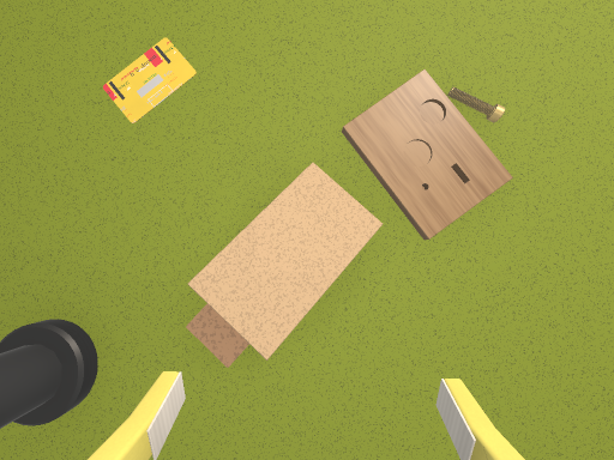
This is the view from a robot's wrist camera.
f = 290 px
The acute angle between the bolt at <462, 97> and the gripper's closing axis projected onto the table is 27°.
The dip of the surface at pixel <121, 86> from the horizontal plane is 0°.
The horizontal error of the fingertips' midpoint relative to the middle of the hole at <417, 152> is 18.4 centimeters.
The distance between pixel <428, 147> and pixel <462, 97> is 6.1 centimeters.
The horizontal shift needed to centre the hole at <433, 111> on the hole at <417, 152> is 4.4 centimeters.
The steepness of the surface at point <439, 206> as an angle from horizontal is 0°.
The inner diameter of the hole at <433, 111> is 2.6 centimeters.
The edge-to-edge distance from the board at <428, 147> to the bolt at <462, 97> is 0.5 centimeters.
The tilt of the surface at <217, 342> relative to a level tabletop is 0°.
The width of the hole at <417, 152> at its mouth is 2.7 centimeters.
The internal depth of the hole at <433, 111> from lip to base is 0.5 centimeters.
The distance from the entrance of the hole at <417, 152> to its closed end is 0.3 centimeters.
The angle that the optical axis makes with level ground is 85°.
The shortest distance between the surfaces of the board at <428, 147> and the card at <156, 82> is 16.5 centimeters.
